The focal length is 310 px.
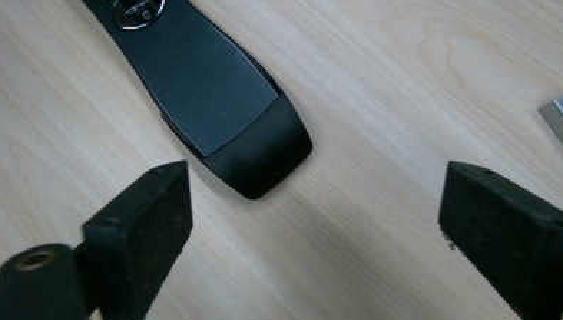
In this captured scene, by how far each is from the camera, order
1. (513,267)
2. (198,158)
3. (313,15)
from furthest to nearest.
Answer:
1. (313,15)
2. (198,158)
3. (513,267)

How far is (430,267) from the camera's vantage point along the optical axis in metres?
0.13

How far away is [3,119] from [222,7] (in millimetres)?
129

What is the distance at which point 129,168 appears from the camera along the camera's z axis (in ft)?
0.50

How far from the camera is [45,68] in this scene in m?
0.17

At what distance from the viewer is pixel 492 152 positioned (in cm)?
14.0

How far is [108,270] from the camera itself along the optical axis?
6.3 centimetres

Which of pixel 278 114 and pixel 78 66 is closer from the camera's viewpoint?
pixel 278 114

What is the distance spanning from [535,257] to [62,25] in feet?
0.75

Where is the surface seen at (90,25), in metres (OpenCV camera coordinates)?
(-0.105, -0.074, 0.172)

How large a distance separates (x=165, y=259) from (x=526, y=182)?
15.1cm

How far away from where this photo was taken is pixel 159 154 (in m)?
0.15

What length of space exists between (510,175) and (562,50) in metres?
0.07

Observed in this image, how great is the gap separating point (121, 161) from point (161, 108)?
3.8 centimetres

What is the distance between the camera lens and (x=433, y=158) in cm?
14.2

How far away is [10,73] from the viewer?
171 mm

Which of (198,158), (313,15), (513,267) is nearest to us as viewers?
(513,267)

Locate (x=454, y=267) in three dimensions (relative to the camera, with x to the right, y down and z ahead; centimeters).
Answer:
(7.5, 4.6, 13.2)

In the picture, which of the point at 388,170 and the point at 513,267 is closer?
the point at 513,267

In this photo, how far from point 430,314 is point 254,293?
0.247ft

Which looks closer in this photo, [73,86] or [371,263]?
[371,263]

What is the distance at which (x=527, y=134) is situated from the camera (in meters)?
0.14

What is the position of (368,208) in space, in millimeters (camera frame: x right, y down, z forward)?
(40, 22, 140)
